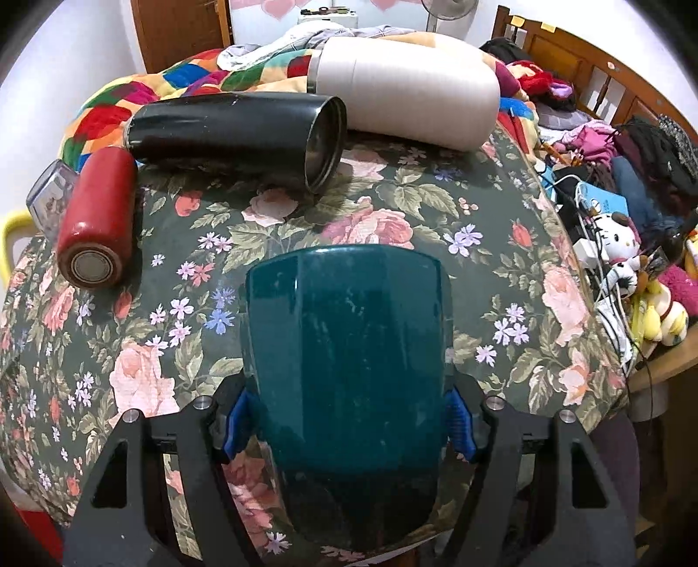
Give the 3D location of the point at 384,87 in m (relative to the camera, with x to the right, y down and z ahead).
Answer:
(0.023, -0.126, 0.140)

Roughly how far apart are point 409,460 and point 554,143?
977 mm

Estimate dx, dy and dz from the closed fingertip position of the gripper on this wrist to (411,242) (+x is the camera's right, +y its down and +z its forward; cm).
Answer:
(3.4, -5.6, 1.6)

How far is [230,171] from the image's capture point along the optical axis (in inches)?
5.91

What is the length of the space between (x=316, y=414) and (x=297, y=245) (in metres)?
0.099

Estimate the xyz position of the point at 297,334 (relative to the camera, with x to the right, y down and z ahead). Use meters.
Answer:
(-0.013, 0.013, 0.065)

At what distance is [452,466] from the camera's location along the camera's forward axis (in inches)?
3.66

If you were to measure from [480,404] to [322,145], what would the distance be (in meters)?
0.161

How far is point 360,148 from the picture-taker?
0.186 metres

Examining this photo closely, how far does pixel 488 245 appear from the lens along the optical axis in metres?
0.148

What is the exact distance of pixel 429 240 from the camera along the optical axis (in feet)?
0.484

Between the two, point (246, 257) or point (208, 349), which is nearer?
point (208, 349)

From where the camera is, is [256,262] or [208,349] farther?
[256,262]

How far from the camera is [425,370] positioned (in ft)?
0.224

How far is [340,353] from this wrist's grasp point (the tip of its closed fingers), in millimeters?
69

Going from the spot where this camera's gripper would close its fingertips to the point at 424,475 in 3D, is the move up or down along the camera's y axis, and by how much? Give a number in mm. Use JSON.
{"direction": "down", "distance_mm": 27}

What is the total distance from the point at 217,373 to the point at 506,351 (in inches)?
5.67

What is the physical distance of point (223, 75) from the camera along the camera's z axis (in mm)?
486

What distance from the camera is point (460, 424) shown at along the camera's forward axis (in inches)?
2.80

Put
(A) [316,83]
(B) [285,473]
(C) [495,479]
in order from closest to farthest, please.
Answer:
(C) [495,479] < (B) [285,473] < (A) [316,83]

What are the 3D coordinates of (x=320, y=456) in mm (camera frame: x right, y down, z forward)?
(-8, 49, 64)

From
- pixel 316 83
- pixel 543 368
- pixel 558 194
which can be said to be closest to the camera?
pixel 543 368

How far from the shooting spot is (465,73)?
126mm

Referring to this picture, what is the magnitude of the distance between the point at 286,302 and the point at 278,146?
94 millimetres

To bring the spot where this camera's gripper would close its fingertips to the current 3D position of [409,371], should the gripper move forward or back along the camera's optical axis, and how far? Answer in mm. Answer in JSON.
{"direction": "back", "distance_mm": 64}

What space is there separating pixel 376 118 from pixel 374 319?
0.158 metres

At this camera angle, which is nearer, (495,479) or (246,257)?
(495,479)
